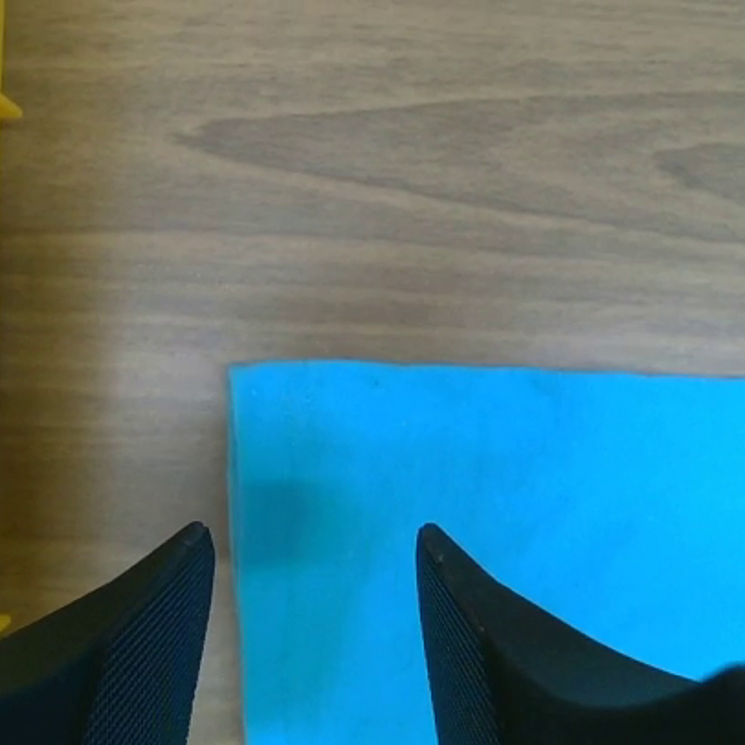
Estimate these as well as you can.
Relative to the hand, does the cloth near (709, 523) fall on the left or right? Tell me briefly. The cloth near (709, 523)? right.
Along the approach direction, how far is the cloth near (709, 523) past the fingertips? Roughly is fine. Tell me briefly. About 28 mm.
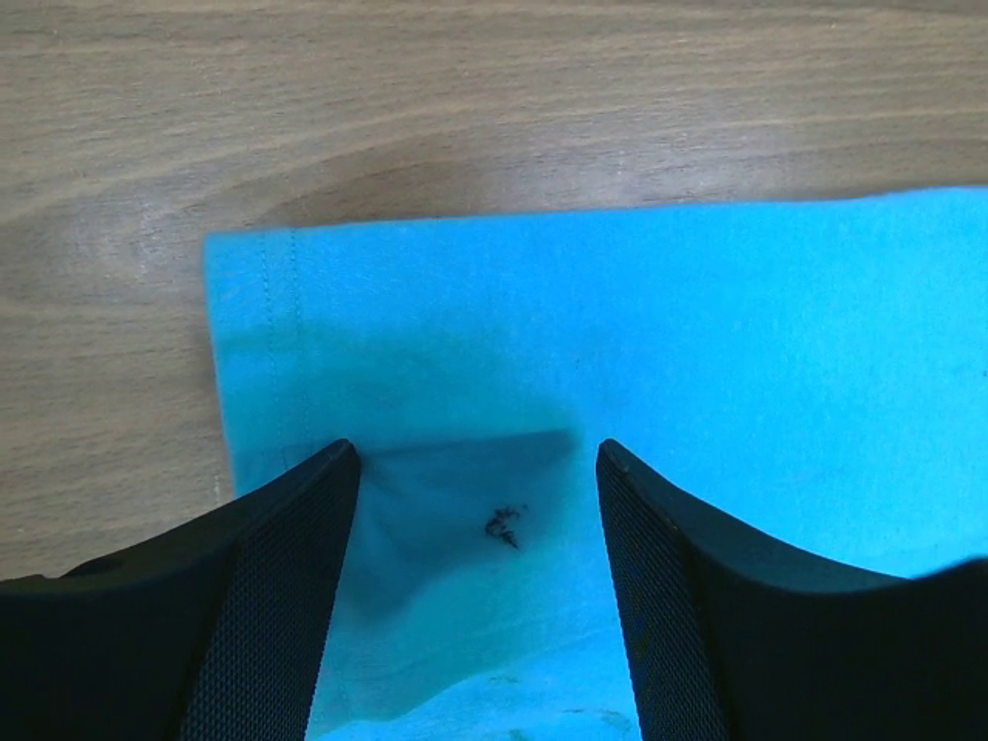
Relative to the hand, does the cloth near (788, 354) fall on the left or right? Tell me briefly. The cloth? right.
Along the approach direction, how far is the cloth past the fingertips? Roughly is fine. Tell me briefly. About 34 mm.
